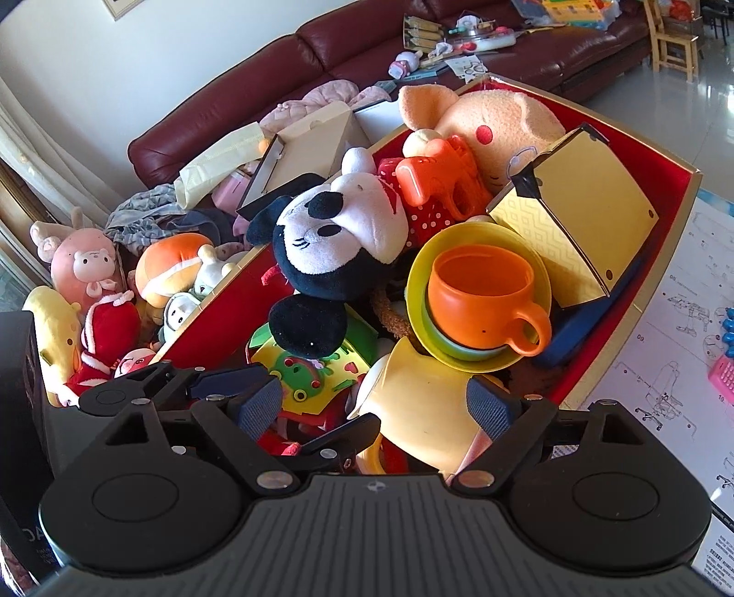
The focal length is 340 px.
Operator: Which is the more distant of the spot at pixel (389, 47) and the spot at pixel (136, 323)? Reply in plain English.
Robot: Measured from the camera, the farther of the spot at pixel (389, 47) and the spot at pixel (136, 323) is the spot at pixel (389, 47).
Operator: Need to know the nearer one: the spot at pixel (544, 70) or the spot at pixel (230, 160). Reply in plain English.
Robot: Of the two, the spot at pixel (544, 70) and the spot at pixel (230, 160), the one nearest the camera is the spot at pixel (230, 160).
Operator: How far does the spot at pixel (618, 247) lie from the point of view of this shot, in meters? Reply in plain English.
Robot: Looking through the camera, the spot at pixel (618, 247) is about 0.184 m away.
Operator: What's the range from the camera to the spot at pixel (566, 434), in meters? Reply in plain English.
Robot: From the lens, the spot at pixel (566, 434) is about 0.076 m away.
